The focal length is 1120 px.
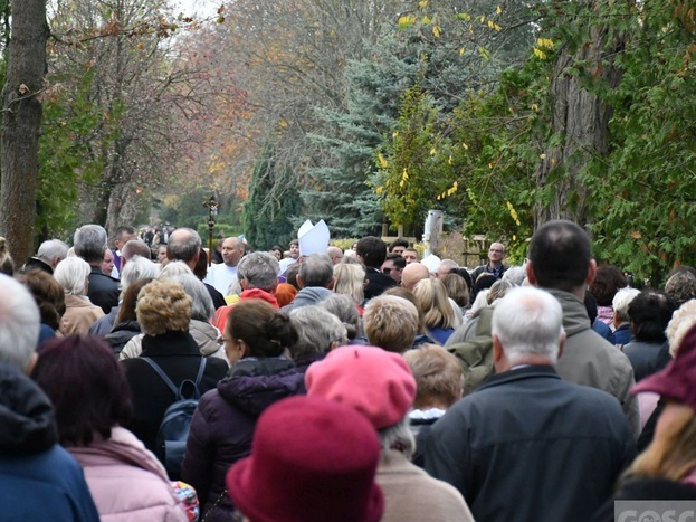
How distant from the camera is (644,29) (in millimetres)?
11508

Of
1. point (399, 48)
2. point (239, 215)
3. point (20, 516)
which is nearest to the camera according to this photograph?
point (20, 516)

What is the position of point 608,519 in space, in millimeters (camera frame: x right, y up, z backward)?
(582, -577, -2521)

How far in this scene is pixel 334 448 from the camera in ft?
7.41

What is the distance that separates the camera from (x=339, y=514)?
2.28m

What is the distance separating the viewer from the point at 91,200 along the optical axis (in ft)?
115

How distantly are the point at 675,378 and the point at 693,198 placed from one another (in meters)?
9.07

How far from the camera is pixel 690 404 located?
2382mm

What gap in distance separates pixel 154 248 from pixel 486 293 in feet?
94.1

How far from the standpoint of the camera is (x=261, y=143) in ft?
156

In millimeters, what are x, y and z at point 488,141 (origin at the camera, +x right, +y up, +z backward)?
(2342, 1990, -18720)

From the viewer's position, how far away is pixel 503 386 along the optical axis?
407 centimetres

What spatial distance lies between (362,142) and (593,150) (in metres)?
22.1

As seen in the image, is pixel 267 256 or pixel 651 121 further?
pixel 651 121

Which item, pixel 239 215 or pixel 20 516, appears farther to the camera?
pixel 239 215

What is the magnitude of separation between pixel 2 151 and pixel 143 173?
72.5ft

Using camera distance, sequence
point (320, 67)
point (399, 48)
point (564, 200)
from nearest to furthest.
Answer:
point (564, 200) → point (399, 48) → point (320, 67)

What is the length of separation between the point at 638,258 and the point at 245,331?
6594 millimetres

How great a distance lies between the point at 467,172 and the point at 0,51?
26.4 feet

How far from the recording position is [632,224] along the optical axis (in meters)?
11.2

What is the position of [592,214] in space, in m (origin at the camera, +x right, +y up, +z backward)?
(2.65, 0.51, -12.23)

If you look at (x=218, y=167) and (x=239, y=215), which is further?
(x=239, y=215)

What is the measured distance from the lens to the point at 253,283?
8.63 m
